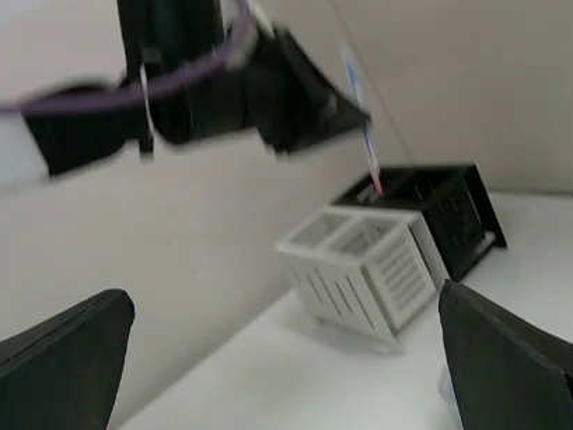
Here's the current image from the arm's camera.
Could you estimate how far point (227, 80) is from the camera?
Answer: That's 40.7 cm.
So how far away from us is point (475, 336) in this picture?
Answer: Approximately 11.7 cm.
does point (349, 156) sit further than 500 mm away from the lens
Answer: Yes.
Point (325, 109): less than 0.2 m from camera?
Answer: No.
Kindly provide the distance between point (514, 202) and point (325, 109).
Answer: About 47.1 cm, straight-line.
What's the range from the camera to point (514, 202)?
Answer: 80.2 cm.
